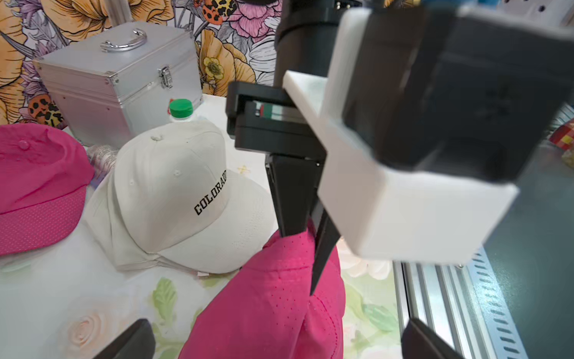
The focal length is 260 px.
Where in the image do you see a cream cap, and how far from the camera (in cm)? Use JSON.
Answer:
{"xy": [175, 196], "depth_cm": 33.5}

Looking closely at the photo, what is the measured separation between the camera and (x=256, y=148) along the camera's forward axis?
12.6cm

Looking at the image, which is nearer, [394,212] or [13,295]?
[394,212]

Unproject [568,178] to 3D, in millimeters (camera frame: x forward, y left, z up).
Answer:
(570, -604, 0)

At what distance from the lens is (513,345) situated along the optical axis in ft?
1.076

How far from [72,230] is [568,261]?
786 mm

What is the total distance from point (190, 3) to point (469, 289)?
80.0cm

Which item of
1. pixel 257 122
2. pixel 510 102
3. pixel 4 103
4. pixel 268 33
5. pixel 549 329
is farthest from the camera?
pixel 268 33

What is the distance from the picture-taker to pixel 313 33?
5.30 inches

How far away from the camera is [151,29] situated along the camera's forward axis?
0.562 metres

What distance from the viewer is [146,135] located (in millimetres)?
364

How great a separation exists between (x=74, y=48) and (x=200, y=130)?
12.00 inches

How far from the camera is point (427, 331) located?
86 millimetres

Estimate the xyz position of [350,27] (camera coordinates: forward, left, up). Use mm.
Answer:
(66, -16, 35)

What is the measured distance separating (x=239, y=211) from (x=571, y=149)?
75.0cm

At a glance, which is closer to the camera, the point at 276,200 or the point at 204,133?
the point at 276,200

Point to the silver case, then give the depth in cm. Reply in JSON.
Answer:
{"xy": [119, 80], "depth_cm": 42.0}

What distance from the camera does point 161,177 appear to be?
32.5 centimetres

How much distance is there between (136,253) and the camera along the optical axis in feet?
1.124
